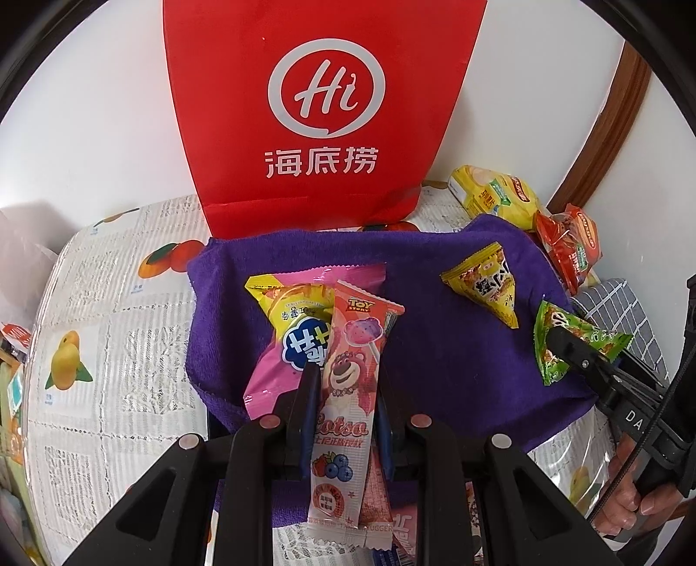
what depth is the purple towel at (435, 348) at
Use centimeters.
Answer:
21.2 centimeters
Compared with the long pink lotso lollipop packet at (348, 388), is the red paper bag at (322, 109) closer to the camera? Answer yes or no.
Answer:
No
Determine whether the spot at (279, 358) is positioned farther from the camera than the spot at (406, 173). Answer yes or no.
Answer:
No
Distance, the long pink lotso lollipop packet at (348, 388) to the red paper bag at (322, 109)? Use centimeters.
Answer:
18.3 centimeters
Tell me how much more distant the spot at (553, 244) is than the spot at (131, 169). Use centimeters.
Answer:
5.4 centimeters
How big is the depth gap between the spot at (259, 379) and the spot at (344, 397)? Use centimeters.
Answer:
5.4 centimeters
